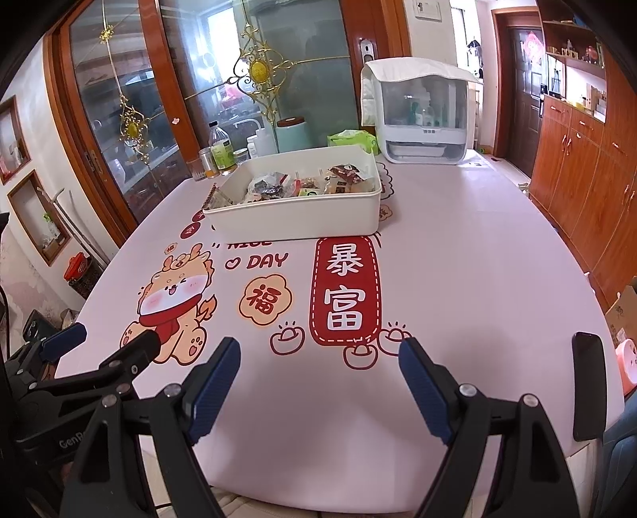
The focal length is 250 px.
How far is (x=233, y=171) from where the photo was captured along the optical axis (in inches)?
29.88

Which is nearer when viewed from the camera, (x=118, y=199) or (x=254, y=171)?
(x=254, y=171)

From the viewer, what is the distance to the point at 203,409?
7.3cm

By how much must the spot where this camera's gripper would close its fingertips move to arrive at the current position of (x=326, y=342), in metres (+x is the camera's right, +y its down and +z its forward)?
(0.008, 0.045, 0.155)

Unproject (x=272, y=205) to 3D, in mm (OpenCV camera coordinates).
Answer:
(-73, -109, 368)

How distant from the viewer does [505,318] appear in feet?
0.831

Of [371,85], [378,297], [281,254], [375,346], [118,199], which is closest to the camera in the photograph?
[375,346]

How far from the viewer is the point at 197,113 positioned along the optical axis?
670 mm

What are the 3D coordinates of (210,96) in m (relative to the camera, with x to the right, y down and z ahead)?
(-0.387, -0.629, 0.627)

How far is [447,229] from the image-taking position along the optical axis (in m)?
0.387

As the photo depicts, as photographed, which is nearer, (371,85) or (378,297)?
(378,297)

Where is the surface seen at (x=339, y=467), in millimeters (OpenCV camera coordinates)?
(20, 189, 183)

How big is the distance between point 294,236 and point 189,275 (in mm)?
213

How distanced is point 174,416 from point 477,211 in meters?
0.543

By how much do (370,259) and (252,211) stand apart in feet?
0.673

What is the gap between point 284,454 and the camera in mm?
198

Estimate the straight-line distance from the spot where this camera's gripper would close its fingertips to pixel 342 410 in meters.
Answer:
0.145

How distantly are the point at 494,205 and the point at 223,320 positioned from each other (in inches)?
22.61

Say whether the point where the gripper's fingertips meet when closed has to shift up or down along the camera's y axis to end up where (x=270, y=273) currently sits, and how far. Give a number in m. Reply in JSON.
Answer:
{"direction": "up", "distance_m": 0.037}

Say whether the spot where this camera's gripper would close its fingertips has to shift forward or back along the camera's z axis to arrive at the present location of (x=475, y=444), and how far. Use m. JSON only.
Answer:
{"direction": "back", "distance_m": 0.080}

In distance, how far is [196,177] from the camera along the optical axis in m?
0.780

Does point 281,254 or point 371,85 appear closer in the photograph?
point 281,254

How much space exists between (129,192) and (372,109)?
1.272 metres

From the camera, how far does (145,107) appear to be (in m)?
0.635

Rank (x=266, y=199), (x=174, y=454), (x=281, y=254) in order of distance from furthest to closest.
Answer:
(x=266, y=199)
(x=281, y=254)
(x=174, y=454)

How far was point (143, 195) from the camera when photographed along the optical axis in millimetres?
1108

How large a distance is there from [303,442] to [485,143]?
368.9 centimetres
